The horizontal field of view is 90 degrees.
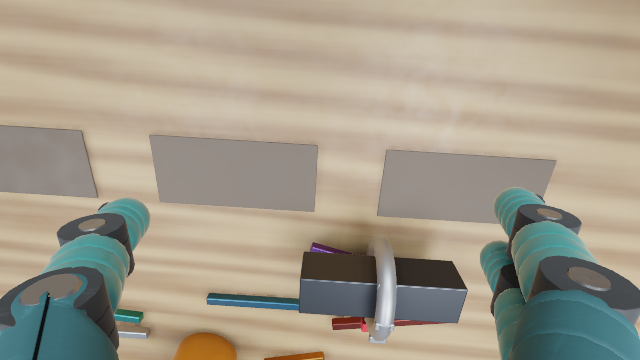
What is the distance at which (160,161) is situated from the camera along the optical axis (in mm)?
392

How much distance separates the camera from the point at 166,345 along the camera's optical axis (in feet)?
1.731

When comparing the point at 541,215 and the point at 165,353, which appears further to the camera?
the point at 165,353

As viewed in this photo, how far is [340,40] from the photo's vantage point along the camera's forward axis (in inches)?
13.21

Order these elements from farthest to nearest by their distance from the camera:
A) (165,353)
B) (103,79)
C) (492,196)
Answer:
(165,353) → (492,196) → (103,79)

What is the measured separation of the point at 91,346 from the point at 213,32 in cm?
33.8

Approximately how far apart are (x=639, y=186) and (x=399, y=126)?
304mm

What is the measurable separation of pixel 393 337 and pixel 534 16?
45.9 cm

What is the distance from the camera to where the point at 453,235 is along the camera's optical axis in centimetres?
42.7

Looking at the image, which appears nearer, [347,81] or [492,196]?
[347,81]

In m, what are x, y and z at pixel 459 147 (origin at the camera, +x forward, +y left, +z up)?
(0.378, -0.163, 0.038)

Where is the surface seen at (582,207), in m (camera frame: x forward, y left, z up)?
(0.404, -0.329, -0.034)

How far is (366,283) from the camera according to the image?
1.128 feet

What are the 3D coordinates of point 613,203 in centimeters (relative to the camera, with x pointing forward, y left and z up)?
(40.1, -36.4, -2.9)

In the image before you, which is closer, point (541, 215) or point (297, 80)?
point (541, 215)

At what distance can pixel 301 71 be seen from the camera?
1.146 feet

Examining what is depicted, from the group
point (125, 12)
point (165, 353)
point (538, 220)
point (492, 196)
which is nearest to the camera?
point (538, 220)

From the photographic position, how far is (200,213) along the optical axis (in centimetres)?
42.5

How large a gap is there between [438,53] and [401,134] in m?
0.092

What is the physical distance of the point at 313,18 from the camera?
32.8 cm

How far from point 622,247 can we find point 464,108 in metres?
0.299

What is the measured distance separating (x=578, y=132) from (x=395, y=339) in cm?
37.8

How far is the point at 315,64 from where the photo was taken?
1.135 feet
